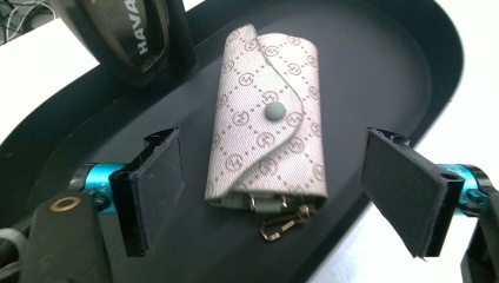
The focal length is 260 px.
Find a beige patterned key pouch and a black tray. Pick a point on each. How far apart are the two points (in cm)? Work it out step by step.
Beige patterned key pouch: pixel (265, 171), depth ≈ 12.2 cm
Black tray: pixel (387, 41), depth ≈ 19.2 cm
Difference in the image plane ≈ 13.2 cm
Depth difference = 19.2 − 12.2 = 7.0 cm
Total distance = √(difference in the image plane² + depth difference²) = √(13.2² + 7.0²) = 14.9 cm
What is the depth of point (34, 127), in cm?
13.5
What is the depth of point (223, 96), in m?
0.142
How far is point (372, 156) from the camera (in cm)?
9.8
